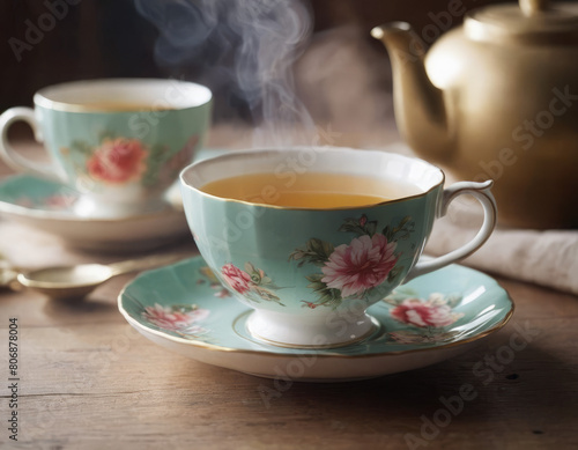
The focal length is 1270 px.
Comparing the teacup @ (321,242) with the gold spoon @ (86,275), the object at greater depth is the gold spoon.
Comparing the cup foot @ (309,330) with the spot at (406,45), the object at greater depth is the spot at (406,45).
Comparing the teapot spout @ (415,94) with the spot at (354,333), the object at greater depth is the teapot spout @ (415,94).
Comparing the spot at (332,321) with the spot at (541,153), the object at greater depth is the spot at (541,153).
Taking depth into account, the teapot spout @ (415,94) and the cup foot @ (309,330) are 18 centimetres apart.
